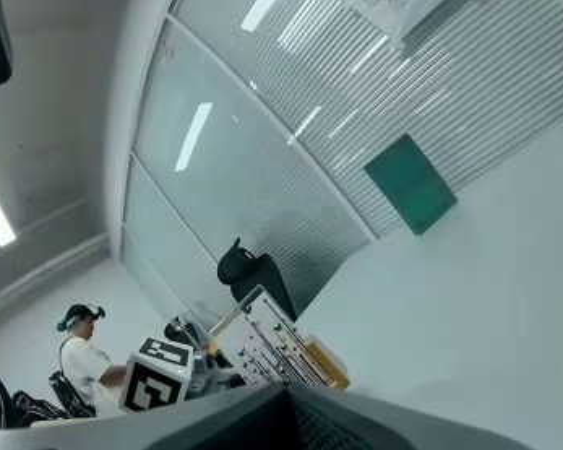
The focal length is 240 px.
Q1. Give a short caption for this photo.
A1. Tilted view of an office with glass partitions

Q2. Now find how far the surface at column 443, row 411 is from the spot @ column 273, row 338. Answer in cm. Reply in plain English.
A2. Between the spot @ column 273, row 338 and the surface at column 443, row 411, the distance is 20cm.

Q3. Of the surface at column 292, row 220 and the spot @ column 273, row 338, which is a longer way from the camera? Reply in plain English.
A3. Out of the surface at column 292, row 220 and the spot @ column 273, row 338, the one further from the camera is the surface at column 292, row 220.

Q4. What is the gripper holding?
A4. Nothing that can be seen

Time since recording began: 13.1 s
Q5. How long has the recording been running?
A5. It has been running for 13.1 s.

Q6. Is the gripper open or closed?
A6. It's not possible to tell, since the jaws can't be made out clearly.

